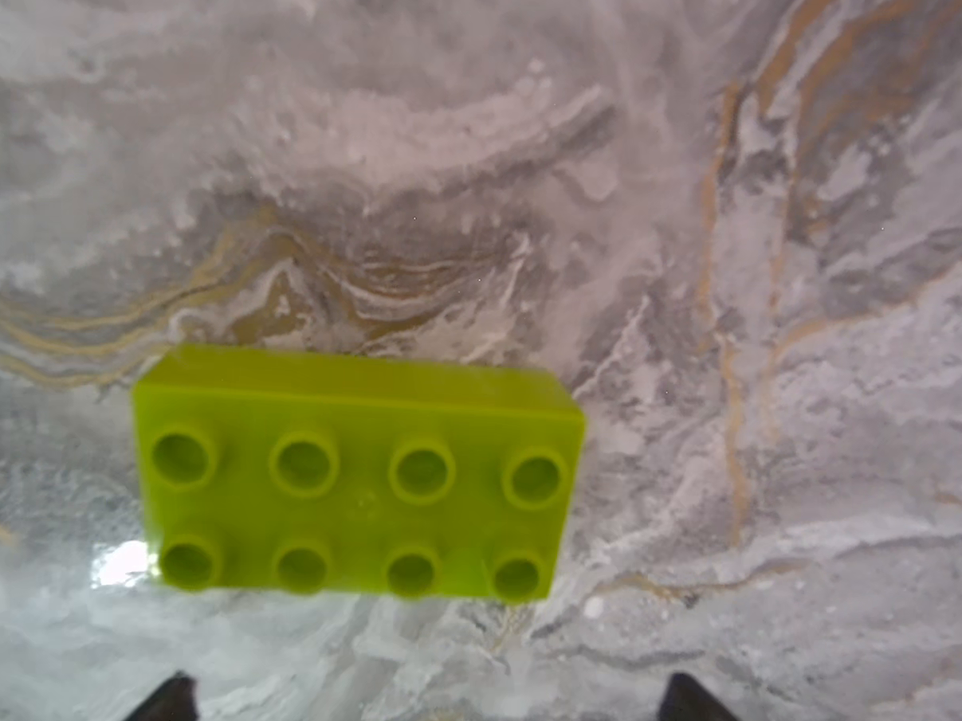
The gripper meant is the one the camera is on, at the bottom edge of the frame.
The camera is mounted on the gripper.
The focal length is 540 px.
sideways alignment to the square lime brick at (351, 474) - left: 0.4 in
